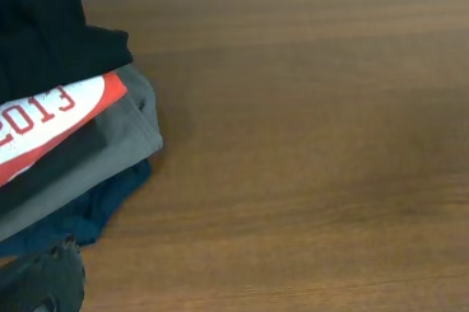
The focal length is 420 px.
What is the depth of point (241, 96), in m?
0.526
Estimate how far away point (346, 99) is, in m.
0.522
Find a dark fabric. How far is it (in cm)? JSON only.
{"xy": [79, 219], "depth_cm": 39.6}
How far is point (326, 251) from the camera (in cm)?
40.4
